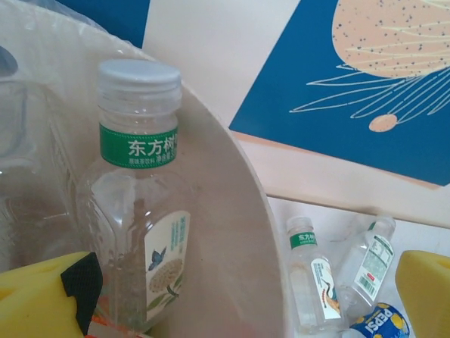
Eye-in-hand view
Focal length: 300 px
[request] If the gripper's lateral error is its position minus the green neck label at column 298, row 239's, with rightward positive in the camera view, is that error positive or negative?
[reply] negative
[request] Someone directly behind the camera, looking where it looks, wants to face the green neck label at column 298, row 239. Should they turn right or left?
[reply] right
